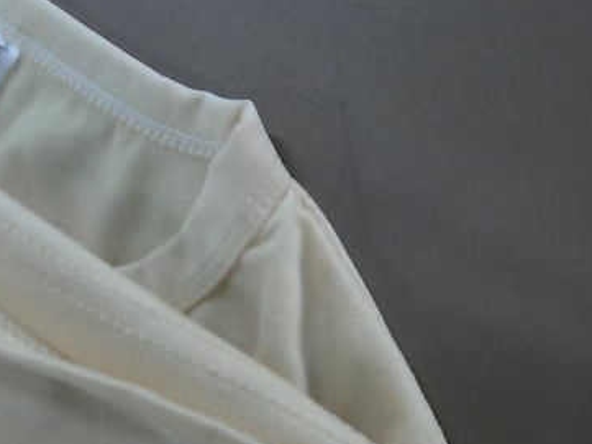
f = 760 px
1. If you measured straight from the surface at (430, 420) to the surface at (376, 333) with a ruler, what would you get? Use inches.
About 0.9 inches
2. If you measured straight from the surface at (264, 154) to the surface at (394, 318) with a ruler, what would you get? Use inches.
About 1.9 inches
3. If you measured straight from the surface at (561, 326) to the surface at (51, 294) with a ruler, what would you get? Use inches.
About 4.7 inches
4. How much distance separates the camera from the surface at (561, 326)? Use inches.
About 6.5 inches
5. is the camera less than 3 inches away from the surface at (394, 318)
No
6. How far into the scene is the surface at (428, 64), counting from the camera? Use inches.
About 7.2 inches
